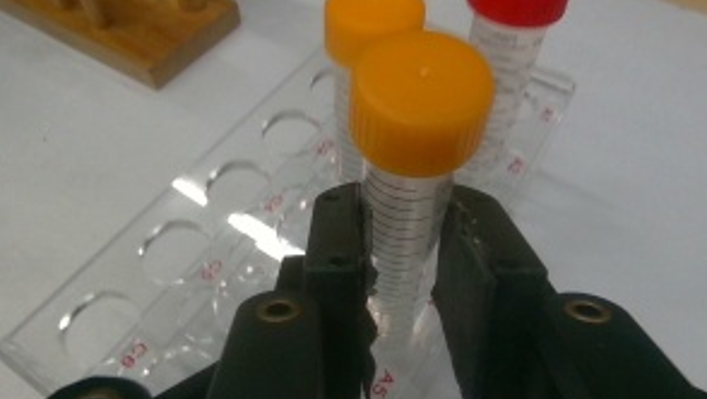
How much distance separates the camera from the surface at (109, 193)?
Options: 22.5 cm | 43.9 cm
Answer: 22.5 cm
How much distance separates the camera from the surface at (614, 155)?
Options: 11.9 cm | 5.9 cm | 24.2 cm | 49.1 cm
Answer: 24.2 cm
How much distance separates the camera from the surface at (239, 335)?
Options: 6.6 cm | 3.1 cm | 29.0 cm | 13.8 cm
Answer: 6.6 cm
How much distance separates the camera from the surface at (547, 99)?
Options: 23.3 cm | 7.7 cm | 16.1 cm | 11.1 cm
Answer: 16.1 cm
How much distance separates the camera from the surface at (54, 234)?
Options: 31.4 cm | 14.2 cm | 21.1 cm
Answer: 21.1 cm
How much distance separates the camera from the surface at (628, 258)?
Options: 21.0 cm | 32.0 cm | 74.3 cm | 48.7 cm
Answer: 21.0 cm
